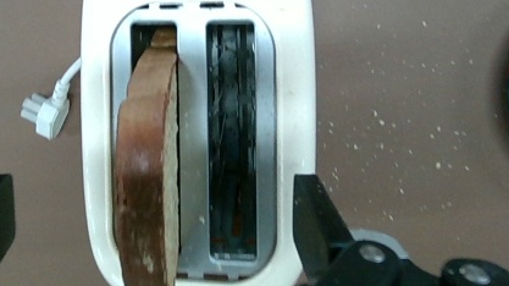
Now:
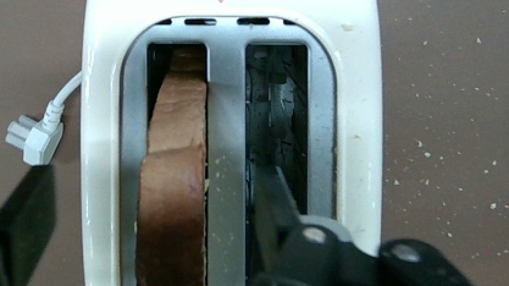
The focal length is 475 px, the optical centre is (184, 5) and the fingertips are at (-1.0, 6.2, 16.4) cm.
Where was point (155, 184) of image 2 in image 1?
[129, 117]
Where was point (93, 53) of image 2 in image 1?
[88, 32]
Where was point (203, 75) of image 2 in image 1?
[174, 48]
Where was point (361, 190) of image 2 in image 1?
[296, 133]
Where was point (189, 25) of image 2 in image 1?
[163, 9]
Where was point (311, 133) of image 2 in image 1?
[258, 92]
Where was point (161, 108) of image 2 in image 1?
[139, 69]
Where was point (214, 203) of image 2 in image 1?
[184, 148]
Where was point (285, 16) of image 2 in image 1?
[235, 0]
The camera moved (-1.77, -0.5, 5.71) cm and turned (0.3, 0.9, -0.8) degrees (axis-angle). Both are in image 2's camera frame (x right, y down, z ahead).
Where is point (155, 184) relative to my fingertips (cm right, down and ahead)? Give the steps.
Same point in image 1: (129, 117)
Lens distortion: small
Without the rotation = (129, 117) rotated by (-0.3, -0.9, 0.8) degrees = (120, 119)
Disparity in y = 119 - 184 = -65 px
Pixels from centre = 119 - 5 = 114 px
Depth = (focal length × move down - pixels from centre × move ahead) / disparity = (475 × (-0.5) - 114 × 5.71) / (-65) = (-237.5 - 650.94) / (-65) = -888.44 / (-65) = 13.7 cm
Right of the camera = (x - centre x) × depth / focal length = (155 - 184) × 13.7 / 475 = -0.8 cm
Down from the camera = (y - centre y) × depth / focal length = (184 - 5) × 13.7 / 475 = 5.2 cm
Offset = (right, down, depth) - fingertips = (-0.8, 5.2, 13.7) - (-1.0, 6.2, 16.4) = (0.2, -1.0, -2.7) cm
Between the fingers? maybe
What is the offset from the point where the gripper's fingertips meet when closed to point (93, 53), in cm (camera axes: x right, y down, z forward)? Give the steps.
Same point in image 1: (88, 32)
Lens distortion: small
Without the rotation = (88, 32) rotated by (-0.3, -0.9, 0.8) degrees = (80, 33)
Disparity in y = 33 - 53 = -20 px
Pixels from centre = 33 - 5 = 28 px
Depth = (focal length × move down - pixels from centre × move ahead) / disparity = (475 × (-0.5) - 28 × 5.71) / (-20) = (-237.5 - 159.88) / (-20) = -397.38 / (-20) = 19.9 cm
Right of the camera = (x - centre x) × depth / focal length = (93 - 184) × 19.9 / 475 = -3.8 cm
Down from the camera = (y - centre y) × depth / focal length = (53 - 5) × 19.9 / 475 = 2.0 cm
Offset = (right, down, depth) - fingertips = (-3.8, 2.0, 19.9) - (-1.0, 6.2, 16.4) = (-2.8, -4.2, 3.5) cm
Between the fingers? no
